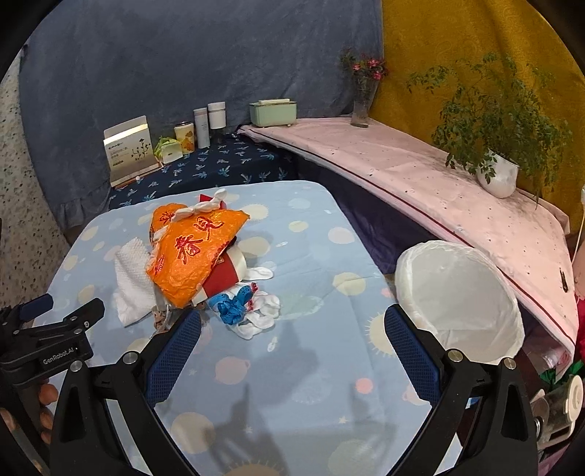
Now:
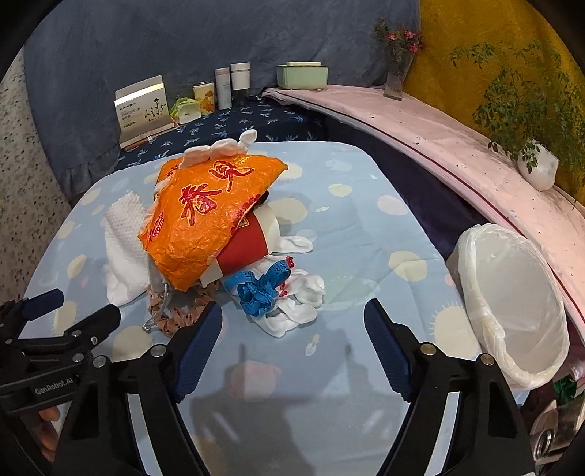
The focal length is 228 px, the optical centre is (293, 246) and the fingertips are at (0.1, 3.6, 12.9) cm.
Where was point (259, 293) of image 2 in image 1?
[232, 308]
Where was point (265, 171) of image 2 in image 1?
[232, 223]
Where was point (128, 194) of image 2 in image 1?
[134, 239]
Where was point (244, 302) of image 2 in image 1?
[222, 315]
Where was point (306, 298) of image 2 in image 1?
[267, 312]
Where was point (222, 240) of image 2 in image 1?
[205, 273]
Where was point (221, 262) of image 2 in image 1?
[206, 288]
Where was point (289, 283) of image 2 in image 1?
[254, 301]
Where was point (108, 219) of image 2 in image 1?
[119, 258]
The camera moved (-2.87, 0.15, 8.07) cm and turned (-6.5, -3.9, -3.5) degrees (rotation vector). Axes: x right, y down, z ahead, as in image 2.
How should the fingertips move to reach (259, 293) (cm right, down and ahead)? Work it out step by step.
Match in image 1: (232, 308)
Lens distortion: too large to triangulate
Estimated depth ≈ 16.9 cm
Right of the camera = (x - centre x) × depth / focal length = (259 - 293) × 16.9 / 228 = -2.5 cm
Down from the camera = (y - centre y) × depth / focal length = (293 - 246) × 16.9 / 228 = 3.5 cm
From the fingertips = (right, down, depth) - fingertips = (-2.5, 3.5, 16.9) - (0.1, 3.6, 12.9) = (-2.6, -0.1, 4.0) cm
If I closed now, would that point be between the fingertips? no
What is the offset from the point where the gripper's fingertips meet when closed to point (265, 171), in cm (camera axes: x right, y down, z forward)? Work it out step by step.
Match in image 1: (232, 223)
Lens distortion: too large to triangulate
Estimated depth ≈ 18.1 cm
Right of the camera ≈ -2.4 cm
Down from the camera ≈ -6.2 cm
From the fingertips = (right, down, depth) - fingertips = (-2.4, -6.2, 18.1) - (0.1, 3.6, 12.9) = (-2.5, -9.8, 5.2) cm
If I closed now, would that point be between the fingertips? no
